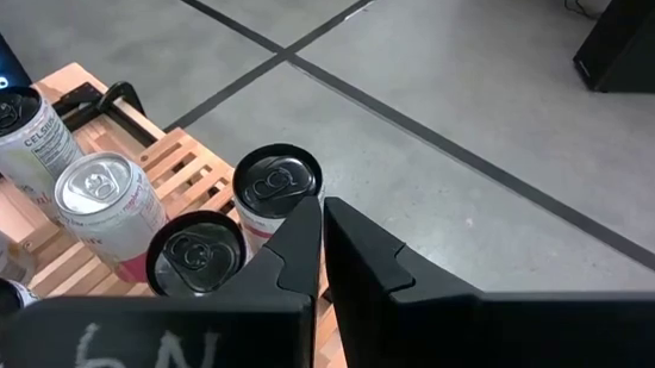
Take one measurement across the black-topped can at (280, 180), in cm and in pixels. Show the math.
True span ≈ 5.7 cm
Edges: (239, 213), (312, 156)
Span in pixels = √((312 − 239)² + (213 − 156)²) = 93 px
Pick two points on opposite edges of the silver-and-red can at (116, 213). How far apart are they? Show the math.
True span ≈ 6.1 cm
Edges: (87, 244), (148, 180)
Span in pixels = √((148 − 87)² + (244 − 180)²) = 88 px
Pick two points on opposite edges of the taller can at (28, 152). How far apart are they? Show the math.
True span ≈ 5.7 cm
Edges: (5, 176), (61, 119)
Span in pixels = √((61 − 5)² + (176 − 119)²) = 80 px
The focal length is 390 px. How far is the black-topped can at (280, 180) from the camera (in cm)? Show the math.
Depth = focal length × true span / span in pixels = 390 × 5.7 / 93 = 23.9 cm
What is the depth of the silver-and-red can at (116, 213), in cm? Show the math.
Depth = focal length × true span / span in pixels = 390 × 6.1 / 88 = 27.0 cm
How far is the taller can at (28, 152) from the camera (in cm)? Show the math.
Depth = focal length × true span / span in pixels = 390 × 5.7 / 80 = 27.8 cm
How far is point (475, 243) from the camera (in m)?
1.43
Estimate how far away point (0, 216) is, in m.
0.59
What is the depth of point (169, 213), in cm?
39.5
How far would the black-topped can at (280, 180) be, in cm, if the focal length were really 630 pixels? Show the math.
Depth = focal length × true span / span in pixels = 630 × 5.7 / 93 = 38.6 cm
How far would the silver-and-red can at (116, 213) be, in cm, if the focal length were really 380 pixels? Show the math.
Depth = focal length × true span / span in pixels = 380 × 6.1 / 88 = 26.3 cm
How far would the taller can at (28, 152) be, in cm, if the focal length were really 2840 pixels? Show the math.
Depth = focal length × true span / span in pixels = 2840 × 5.7 / 80 = 202.3 cm
